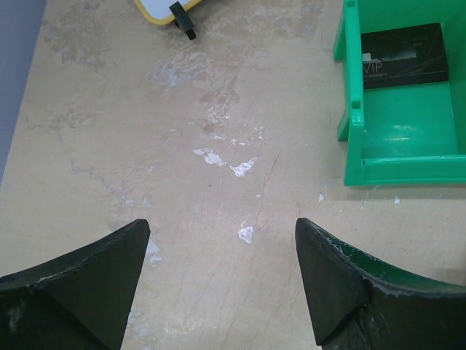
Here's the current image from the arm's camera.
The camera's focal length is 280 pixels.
Q: Give the coordinates of the black card relative to where the fingertips meet when the gripper is closed, in inches, camera axes x forward, y left, z up.
A: (5.5, -7.1, 5.9)
